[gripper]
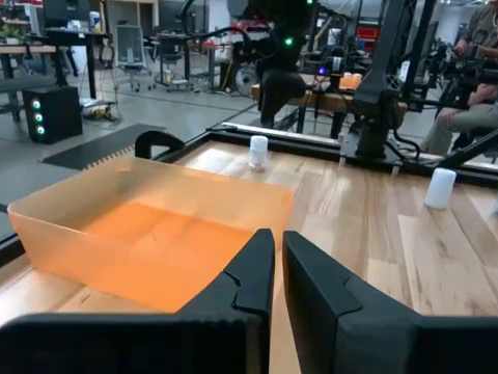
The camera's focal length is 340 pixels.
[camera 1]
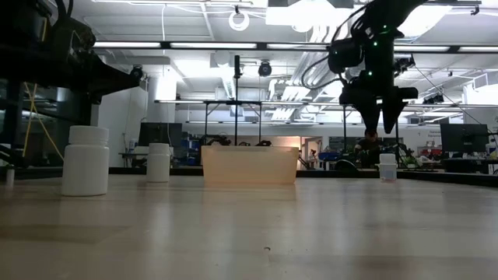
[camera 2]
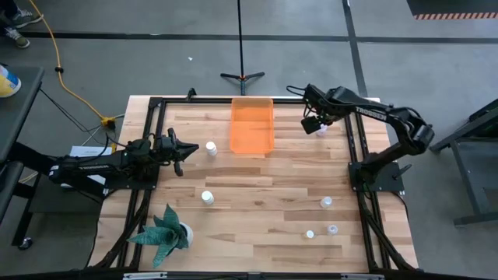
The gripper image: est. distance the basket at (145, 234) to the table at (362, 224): 0.302 m
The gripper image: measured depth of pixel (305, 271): 0.075 m
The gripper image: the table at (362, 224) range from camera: 0.486 m
